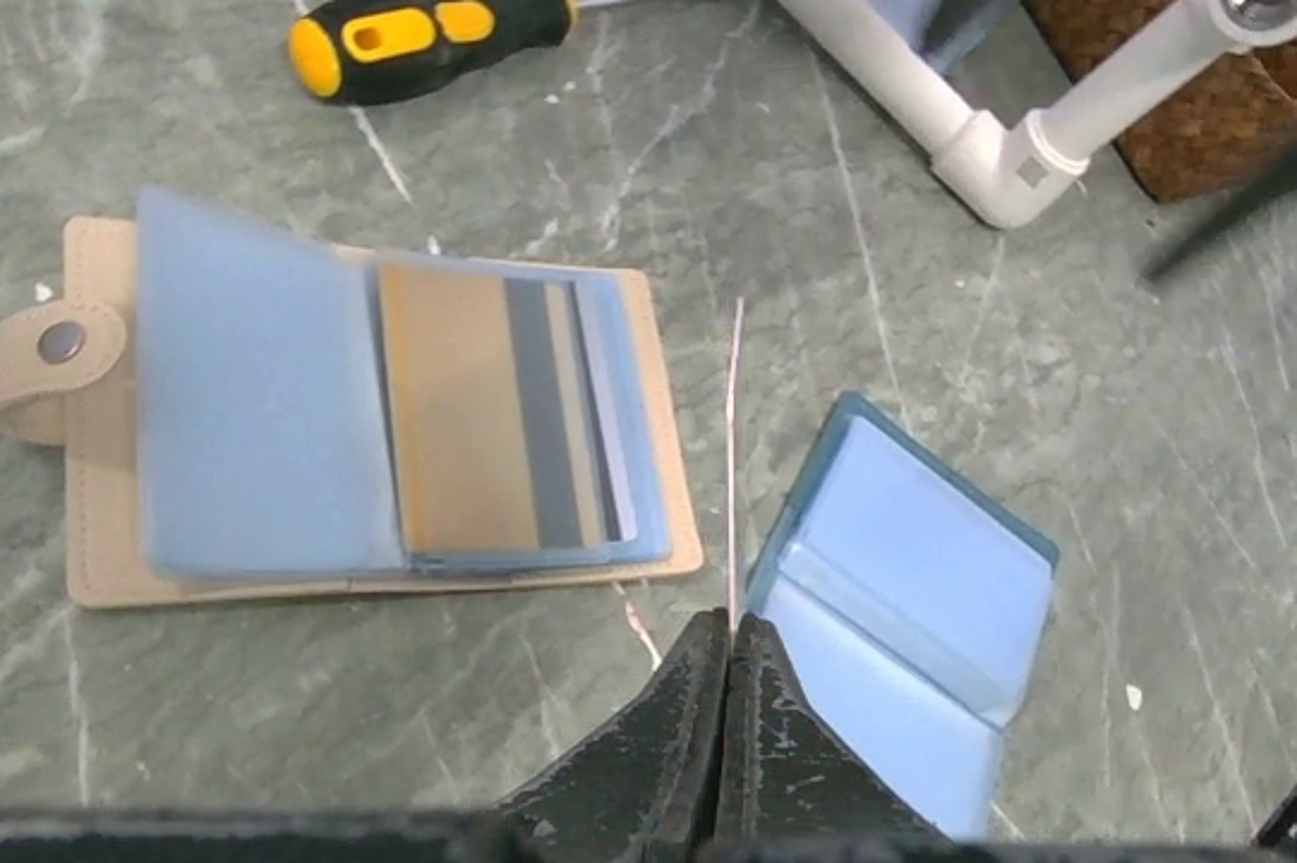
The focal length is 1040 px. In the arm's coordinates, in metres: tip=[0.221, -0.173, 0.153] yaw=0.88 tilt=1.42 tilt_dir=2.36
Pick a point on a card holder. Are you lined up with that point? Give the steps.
Card holder: at (68, 341)
Where the gripper would land if lowered straight down: (473, 821)
Gap right in the image: about -0.109 m
Gap up in the image: about 0.076 m
Image right, in the arm's axes = (cos(yaw), sin(yaw)) = (cos(0.88), sin(0.88)) = (0.637, 0.771)
Image up, in the arm's axes = (-sin(yaw), cos(yaw)) = (-0.771, 0.637)
Move = gap right * image right + gap up * image up = -0.109 * (0.637, 0.771) + 0.076 * (-0.771, 0.637) = (-0.128, -0.036) m
New position = tip + move = (0.221, -0.173) + (-0.128, -0.036) = (0.093, -0.209) m
Distance to move = sqrt((-0.128)^2 + (-0.036)^2) = 0.133 m
Lined up (within 0.02 m)? 0.133 >= 0.02, so no
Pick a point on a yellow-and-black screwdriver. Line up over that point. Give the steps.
Yellow-and-black screwdriver: at (399, 39)
Where the gripper would land if lowered straight down: (473, 821)
Gap right in the image: about -0.065 m
Gap up in the image: about 0.209 m
Image right, in the arm's axes = (cos(yaw), sin(yaw)) = (cos(0.88), sin(0.88)) = (0.637, 0.771)
Image up, in the arm's axes = (-sin(yaw), cos(yaw)) = (-0.771, 0.637)
Move = gap right * image right + gap up * image up = -0.065 * (0.637, 0.771) + 0.209 * (-0.771, 0.637) = (-0.203, 0.083) m
New position = tip + move = (0.221, -0.173) + (-0.203, 0.083) = (0.018, -0.090) m
Distance to move = sqrt((-0.203)^2 + 0.083^2) = 0.219 m
Lined up to begin with (within 0.02 m)? 0.219 >= 0.02, so no
